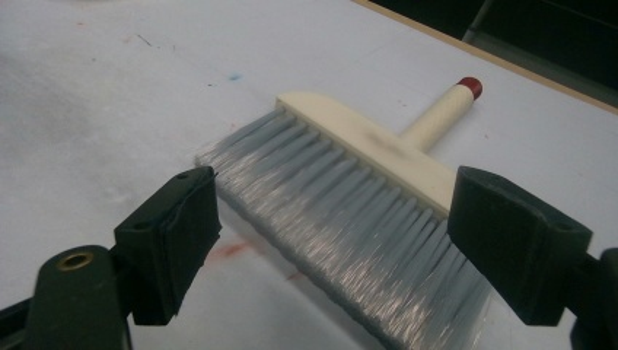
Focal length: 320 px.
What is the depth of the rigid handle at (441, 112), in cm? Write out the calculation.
Physical span: about 2.2 cm
Opposite edges: (433, 103), (453, 124)
Span in the image = sqrt((453 - 433)^2 + (124 - 103)^2) = 29 px
Depth = focal length * physical span / span in the image = 320 * 2.2 / 29 = 24.3 cm
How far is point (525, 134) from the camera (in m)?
0.273
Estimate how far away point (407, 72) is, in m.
0.312
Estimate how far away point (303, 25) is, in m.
0.343
